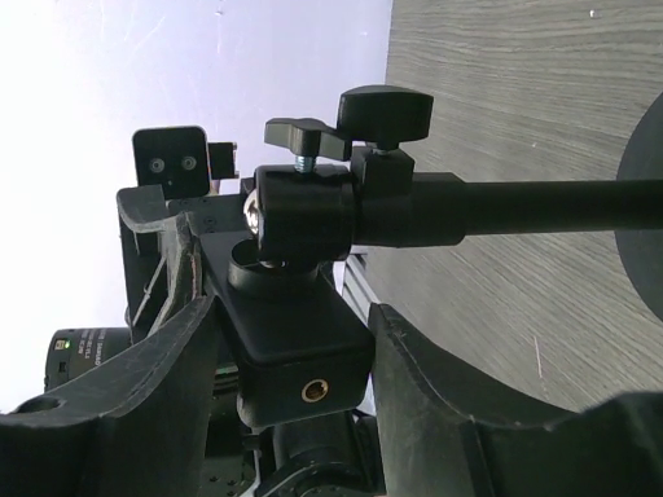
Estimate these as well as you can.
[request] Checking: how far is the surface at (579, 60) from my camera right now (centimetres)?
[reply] 26.9 centimetres
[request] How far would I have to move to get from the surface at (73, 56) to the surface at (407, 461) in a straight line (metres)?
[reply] 0.572 metres
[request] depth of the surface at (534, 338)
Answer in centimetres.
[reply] 31.0 centimetres
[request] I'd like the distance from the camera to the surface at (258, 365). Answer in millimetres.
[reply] 125 millimetres
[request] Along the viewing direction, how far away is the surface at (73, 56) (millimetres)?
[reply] 523 millimetres
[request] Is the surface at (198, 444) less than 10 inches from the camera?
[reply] yes
